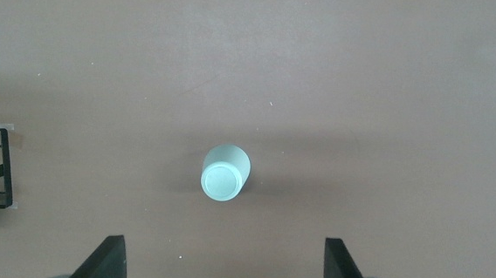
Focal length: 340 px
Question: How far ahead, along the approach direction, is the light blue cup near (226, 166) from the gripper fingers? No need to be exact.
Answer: 29 centimetres

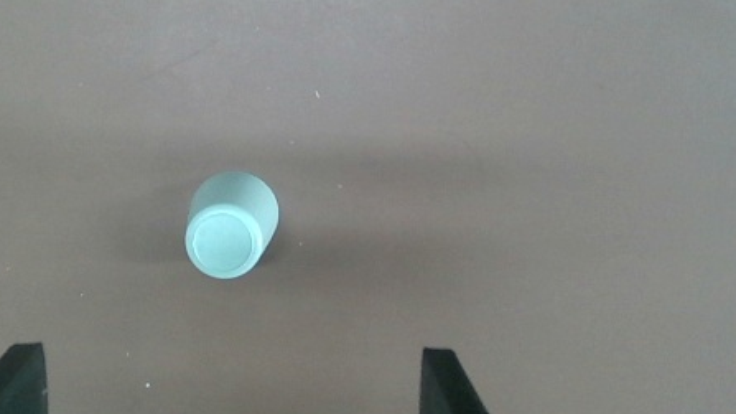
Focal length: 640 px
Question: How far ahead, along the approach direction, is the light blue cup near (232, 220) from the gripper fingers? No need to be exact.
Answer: 29 centimetres

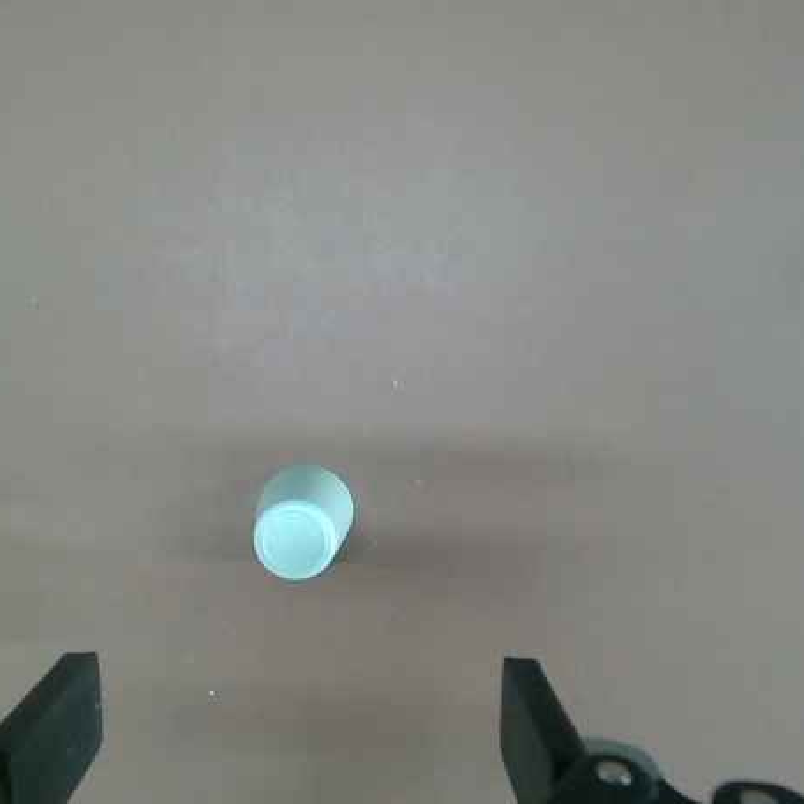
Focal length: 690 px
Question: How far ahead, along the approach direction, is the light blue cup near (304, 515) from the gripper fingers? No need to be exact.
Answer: 28 centimetres

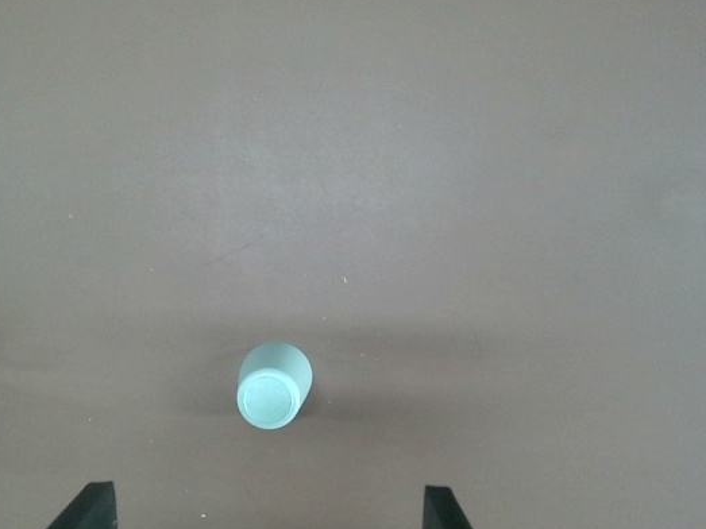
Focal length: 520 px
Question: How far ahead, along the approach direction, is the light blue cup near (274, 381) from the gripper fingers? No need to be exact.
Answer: 29 centimetres

